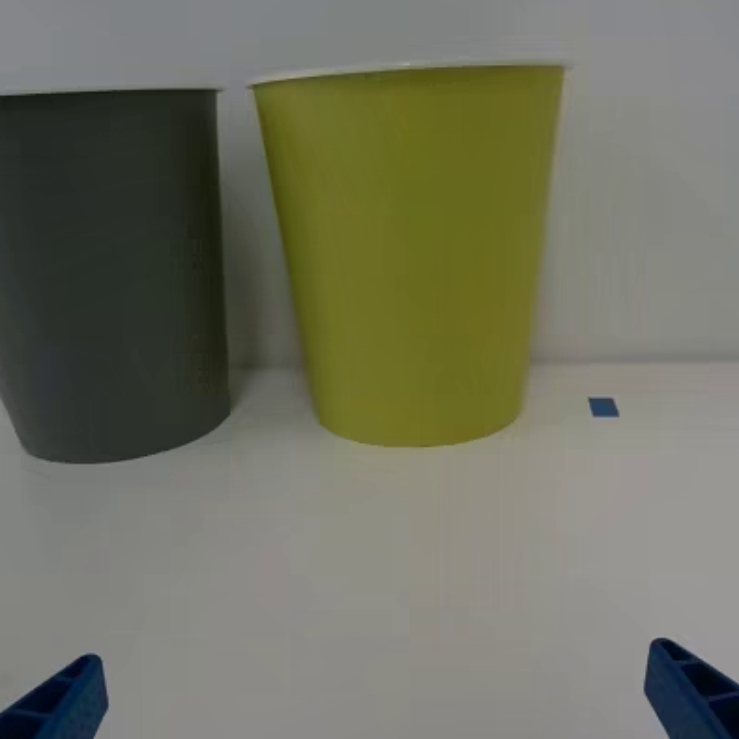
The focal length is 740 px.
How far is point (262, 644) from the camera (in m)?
0.319
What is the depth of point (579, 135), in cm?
55.9
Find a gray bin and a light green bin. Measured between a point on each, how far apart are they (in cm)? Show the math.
Gray bin: pixel (90, 274), depth ≈ 43.7 cm
Light green bin: pixel (412, 240), depth ≈ 43.2 cm
Offset across the image ≈ 19.3 cm
Depth offset = 43.7 - 43.2 = 0.5 cm
Straight-line distance = sqrt(offset across the image^2 + depth offset^2) = sqrt(19.3^2 + 0.5^2) = 19.3 cm
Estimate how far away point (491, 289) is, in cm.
45.8
